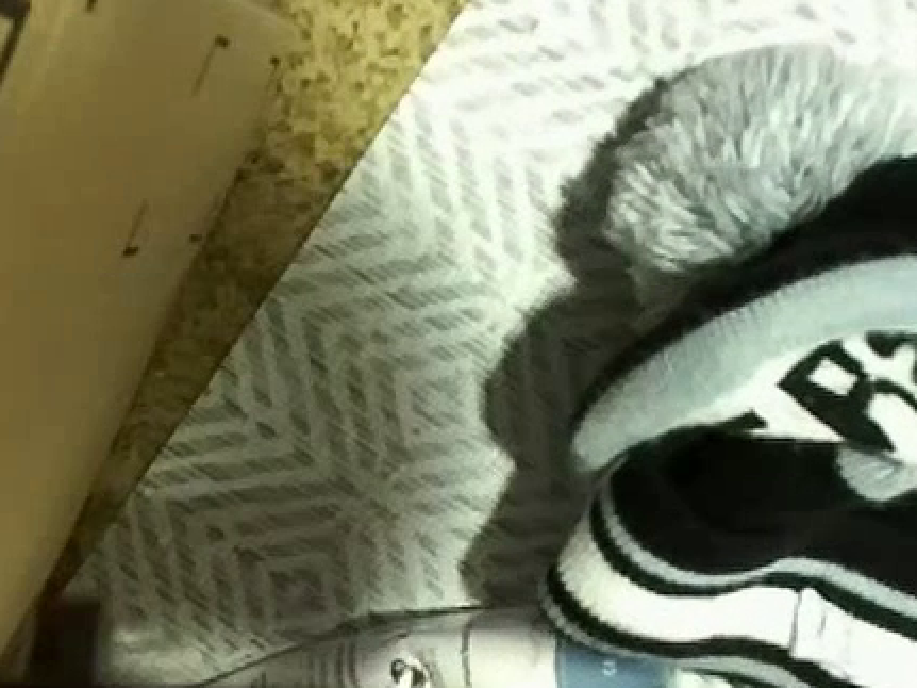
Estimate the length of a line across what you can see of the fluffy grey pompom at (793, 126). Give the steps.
Physical size ≈ 7.4 cm
Edge pixels: (606, 223), (899, 72)
Apparent size = √((899 − 606)² + (223 − 72)²) = 330 px
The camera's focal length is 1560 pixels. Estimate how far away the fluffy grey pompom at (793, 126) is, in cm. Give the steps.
Distance from the camera = focal length × physical size ÷ apparent size = 1560 × 7.4 ÷ 330 = 35.0 cm
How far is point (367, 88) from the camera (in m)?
0.42
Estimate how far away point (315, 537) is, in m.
0.45
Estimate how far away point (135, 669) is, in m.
0.46
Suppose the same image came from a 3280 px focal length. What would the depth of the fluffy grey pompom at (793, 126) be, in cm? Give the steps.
Distance from the camera = focal length × physical size ÷ apparent size = 3280 × 7.4 ÷ 330 = 73.6 cm
